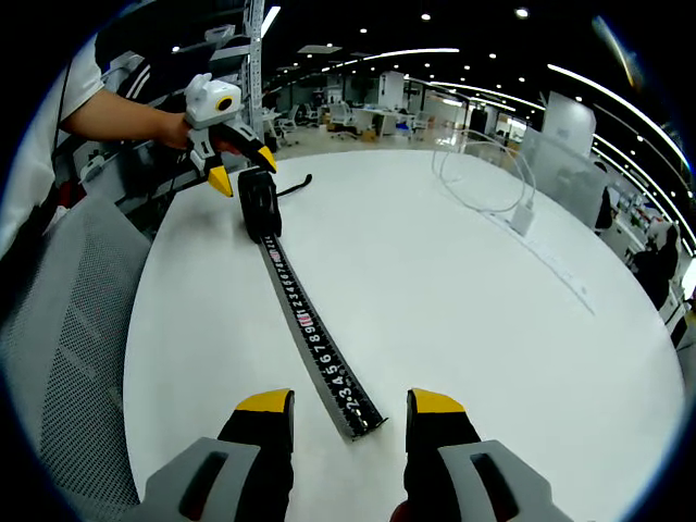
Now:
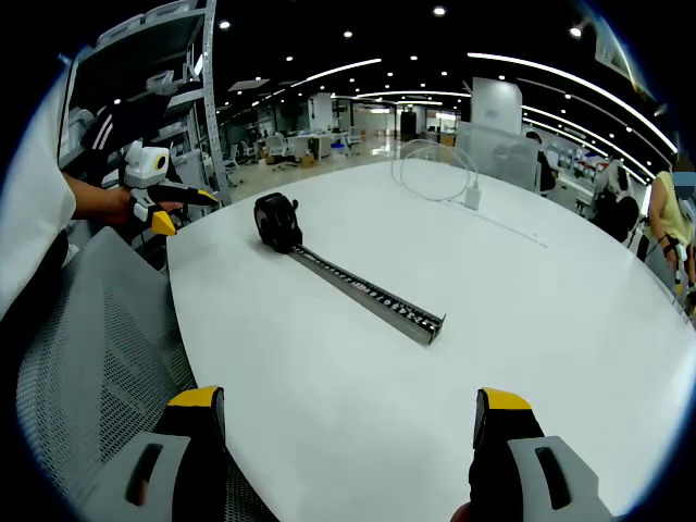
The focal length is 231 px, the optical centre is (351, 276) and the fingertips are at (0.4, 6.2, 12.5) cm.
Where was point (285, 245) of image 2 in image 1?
[258, 232]
